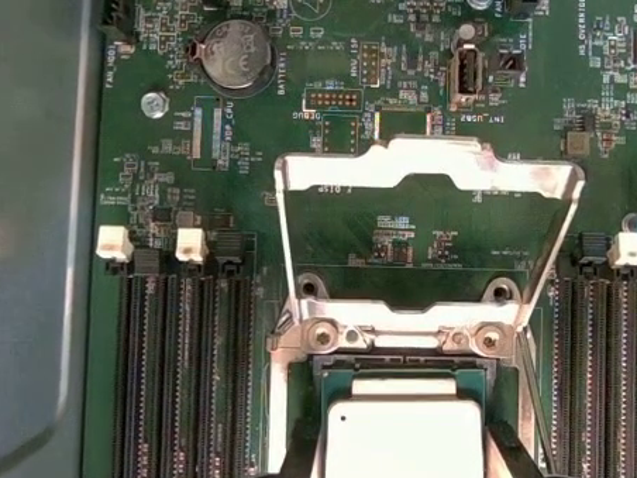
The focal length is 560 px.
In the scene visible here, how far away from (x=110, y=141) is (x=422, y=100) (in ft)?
0.301

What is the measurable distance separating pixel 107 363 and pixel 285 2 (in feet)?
0.381

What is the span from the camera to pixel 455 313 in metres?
0.153

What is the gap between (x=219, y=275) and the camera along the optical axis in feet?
0.528

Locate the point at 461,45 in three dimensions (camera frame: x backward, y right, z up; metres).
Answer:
(-0.150, 0.040, 0.054)

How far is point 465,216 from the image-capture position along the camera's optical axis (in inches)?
6.25

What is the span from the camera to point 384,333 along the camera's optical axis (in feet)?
0.507

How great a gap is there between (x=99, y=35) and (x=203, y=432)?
0.386ft

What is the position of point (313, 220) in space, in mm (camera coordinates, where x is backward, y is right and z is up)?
(-162, -1, 5)

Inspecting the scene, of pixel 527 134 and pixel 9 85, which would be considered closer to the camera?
pixel 9 85

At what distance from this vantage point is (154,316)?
0.163 meters

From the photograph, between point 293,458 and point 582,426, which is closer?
point 293,458

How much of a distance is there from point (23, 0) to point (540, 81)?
0.137 m

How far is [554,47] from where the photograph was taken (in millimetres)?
156

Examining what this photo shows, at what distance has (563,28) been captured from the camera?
15.6cm

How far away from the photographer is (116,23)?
0.159 meters

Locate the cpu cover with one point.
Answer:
(426, 160)

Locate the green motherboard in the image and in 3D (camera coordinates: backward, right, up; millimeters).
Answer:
(385, 75), at (-160, 20, 48)
